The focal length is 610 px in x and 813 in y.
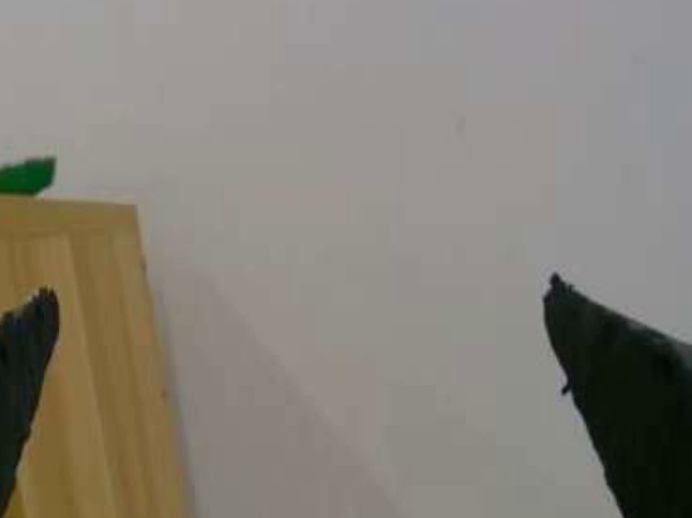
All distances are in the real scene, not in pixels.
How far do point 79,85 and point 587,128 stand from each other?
670 millimetres

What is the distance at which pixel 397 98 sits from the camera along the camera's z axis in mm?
830

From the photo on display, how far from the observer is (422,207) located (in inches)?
33.04

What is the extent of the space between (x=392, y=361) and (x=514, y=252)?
0.191 m

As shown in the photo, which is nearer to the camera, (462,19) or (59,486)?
(59,486)

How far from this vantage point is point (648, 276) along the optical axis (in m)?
0.852

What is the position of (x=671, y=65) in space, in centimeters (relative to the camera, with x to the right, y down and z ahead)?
(39.7, -17.7, 83.7)

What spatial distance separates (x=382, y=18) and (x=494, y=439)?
1.465 feet

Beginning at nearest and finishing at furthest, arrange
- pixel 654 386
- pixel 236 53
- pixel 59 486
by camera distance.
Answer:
1. pixel 654 386
2. pixel 59 486
3. pixel 236 53

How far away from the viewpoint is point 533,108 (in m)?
0.836

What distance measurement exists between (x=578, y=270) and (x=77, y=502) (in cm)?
65.4

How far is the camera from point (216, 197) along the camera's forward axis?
82.9 centimetres

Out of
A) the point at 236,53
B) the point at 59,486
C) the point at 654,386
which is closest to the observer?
the point at 654,386

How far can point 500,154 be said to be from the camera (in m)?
0.838

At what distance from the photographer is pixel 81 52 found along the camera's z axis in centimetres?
81.2

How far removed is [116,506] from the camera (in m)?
0.539

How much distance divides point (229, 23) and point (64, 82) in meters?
0.237

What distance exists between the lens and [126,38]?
0.813 m

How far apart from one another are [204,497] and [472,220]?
46.9cm

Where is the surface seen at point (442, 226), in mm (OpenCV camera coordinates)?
(124, -31, 841)

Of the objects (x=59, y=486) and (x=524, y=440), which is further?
(x=524, y=440)

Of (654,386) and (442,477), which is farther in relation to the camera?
(442,477)

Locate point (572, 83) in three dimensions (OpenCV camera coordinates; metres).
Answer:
(0.280, -0.165, 0.835)
